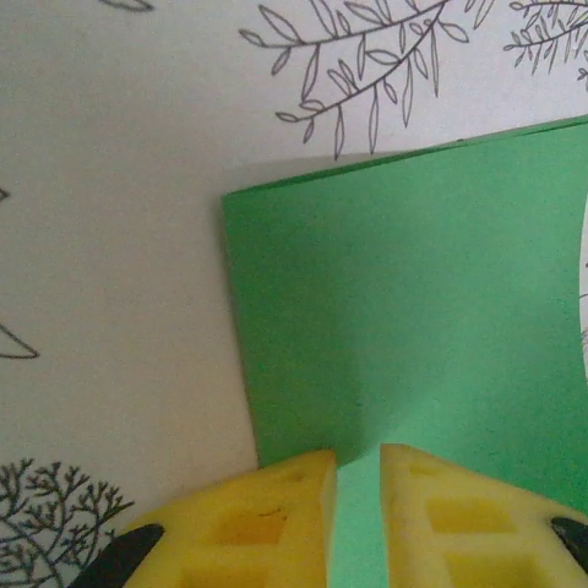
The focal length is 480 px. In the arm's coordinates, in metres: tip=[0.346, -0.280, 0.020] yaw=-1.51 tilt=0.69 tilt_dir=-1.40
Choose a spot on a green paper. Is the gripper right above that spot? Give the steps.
Green paper: pixel (404, 284)
Spot straight below the gripper: (349, 463)
Gap right in the image ≈ 0.013 m
Gap up in the image ≈ 0.035 m
Image right, in the arm's axes = (cos(yaw), sin(yaw)) = (cos(-1.51), sin(-1.51)) = (0.061, -0.998)
Image up, in the arm's axes = (-sin(yaw), cos(yaw)) = (0.998, 0.061)
Move = gap right × image right + gap up × image up = 0.013 × (0.061, -0.998) + 0.035 × (0.998, 0.061) = (0.036, -0.011) m
Target = tip + move = (0.346, -0.280) + (0.036, -0.011) = (0.382, -0.291) m
Length of the move = √(0.036² + (-0.011)²) = 0.038 m
Lined up (within 0.02 m)? 0.038 ≥ 0.02, so no
